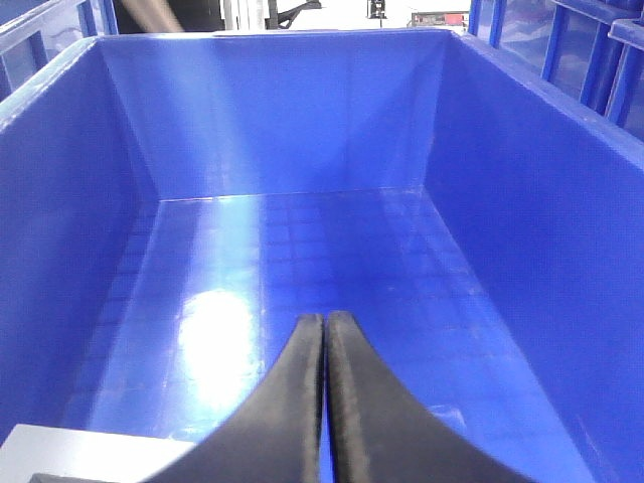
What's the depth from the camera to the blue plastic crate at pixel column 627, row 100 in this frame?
Roughly 489 millimeters

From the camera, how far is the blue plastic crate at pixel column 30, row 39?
Roughly 559 millimeters

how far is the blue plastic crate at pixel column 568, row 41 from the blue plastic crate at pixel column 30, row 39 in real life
Roughly 627 millimeters

